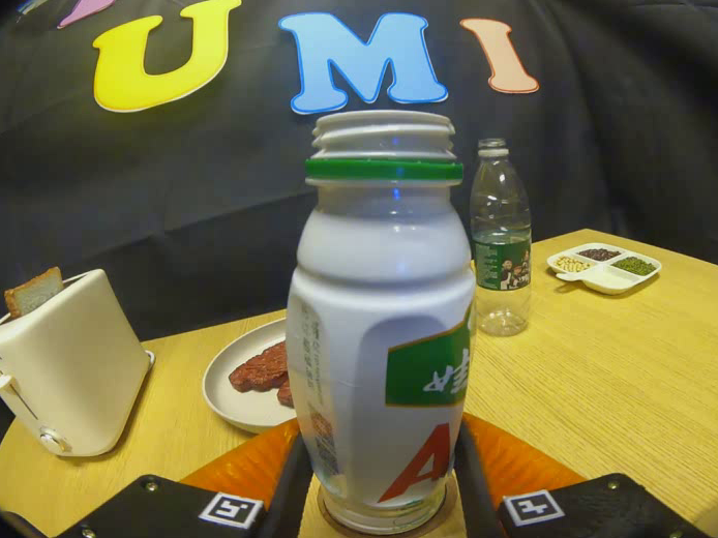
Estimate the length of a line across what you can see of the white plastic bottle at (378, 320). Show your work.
Physical size ≈ 4.7 cm
Edges: (288, 316), (470, 326)
Apparent size = √((470 − 288)² + (326 − 316)²) = 182 px
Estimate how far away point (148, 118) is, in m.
0.395
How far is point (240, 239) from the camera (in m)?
0.519
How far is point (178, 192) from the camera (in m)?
0.458
